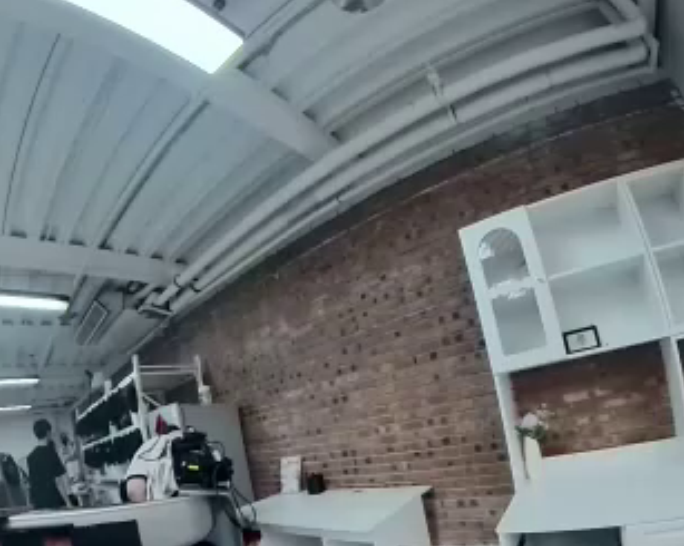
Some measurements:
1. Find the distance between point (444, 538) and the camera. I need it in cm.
Point (444, 538) sits about 135.7 centimetres away.
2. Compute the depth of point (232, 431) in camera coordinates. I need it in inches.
93.2 inches from the camera.
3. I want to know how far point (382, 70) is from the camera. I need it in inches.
Around 71.9 inches.
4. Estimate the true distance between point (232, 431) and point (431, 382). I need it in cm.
Best guess: 162.8 centimetres.
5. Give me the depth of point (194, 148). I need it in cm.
205.6 centimetres, roughly.
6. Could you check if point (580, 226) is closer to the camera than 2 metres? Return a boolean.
True
